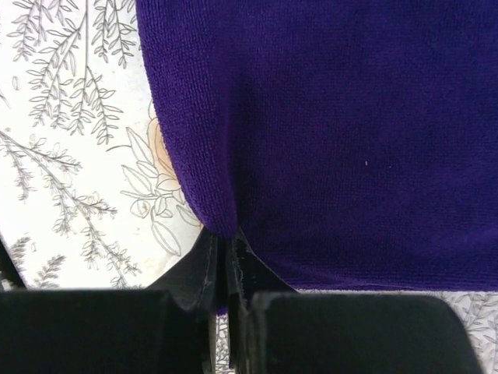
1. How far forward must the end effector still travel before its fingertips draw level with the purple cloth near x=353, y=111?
2.5cm.
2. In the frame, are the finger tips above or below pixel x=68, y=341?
Above.
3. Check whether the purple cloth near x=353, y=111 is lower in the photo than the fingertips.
No.
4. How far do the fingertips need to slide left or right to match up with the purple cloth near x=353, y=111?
Right by 5.0cm.
